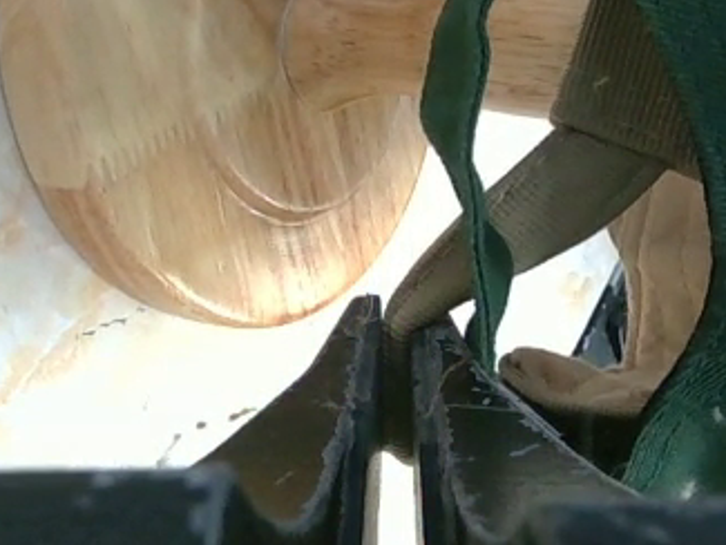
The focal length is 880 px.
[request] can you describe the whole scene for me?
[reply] a dark, worn gripper is pinching a brownish fabric strap, with a green strap hanging right next to it. behind them is a wooden stand with a round base and a thick post, on a pale marble-patterned surface. there's also some tan and green fabric over on the right side.
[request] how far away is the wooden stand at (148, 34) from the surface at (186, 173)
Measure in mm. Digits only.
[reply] 33
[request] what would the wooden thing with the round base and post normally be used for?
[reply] holding or hanging things up
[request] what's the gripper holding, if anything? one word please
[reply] strap
